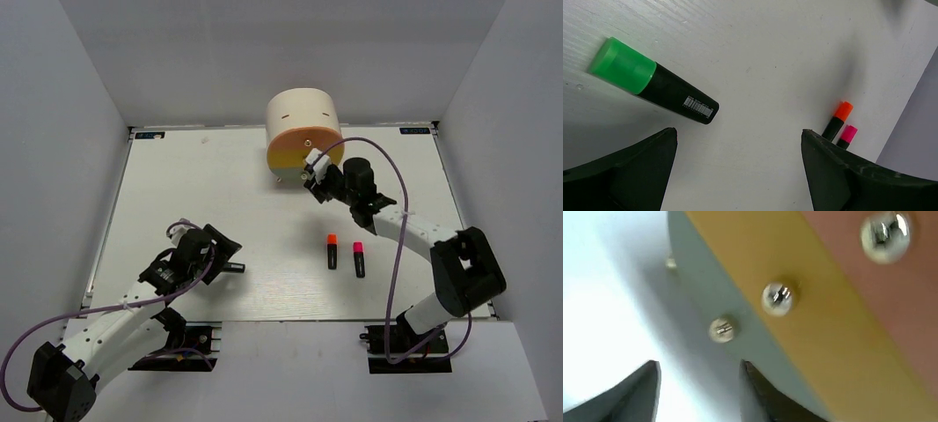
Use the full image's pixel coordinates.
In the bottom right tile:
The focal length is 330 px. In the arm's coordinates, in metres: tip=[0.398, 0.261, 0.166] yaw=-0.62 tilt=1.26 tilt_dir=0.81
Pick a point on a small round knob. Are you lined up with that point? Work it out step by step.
Small round knob: at (778, 297)
Spot straight below the gripper: (636, 406)
Offset right in the image ≈ 0.055 m
Offset up in the image ≈ 0.052 m
Image right, in the arm's axes = (cos(yaw), sin(yaw)) = (cos(-0.62), sin(-0.62)) = (0.814, -0.581)
Image up, in the arm's axes = (-sin(yaw), cos(yaw)) = (0.581, 0.814)
Move = offset right × image right + offset up × image up = 0.055 × (0.814, -0.581) + 0.052 × (0.581, 0.814) = (0.075, 0.010) m
New position = tip + move = (0.398, 0.261) + (0.075, 0.010) = (0.473, 0.271) m
Length of the move = √(0.075² + 0.010²) = 0.076 m
Lined up (within 0.02 m)? 0.076 ≥ 0.02, so no
